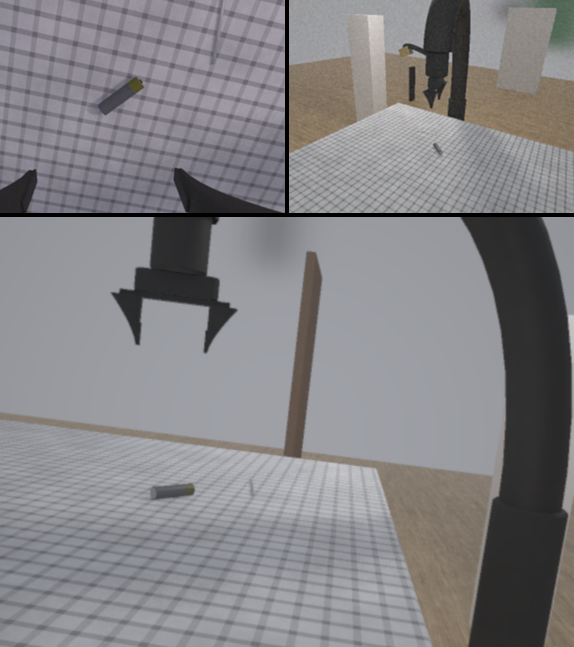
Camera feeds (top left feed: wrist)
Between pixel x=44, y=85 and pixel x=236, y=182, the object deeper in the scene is pixel x=236, y=182.
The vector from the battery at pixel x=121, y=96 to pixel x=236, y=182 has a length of 184 mm.
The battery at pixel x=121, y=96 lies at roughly 290 mm from the camera.
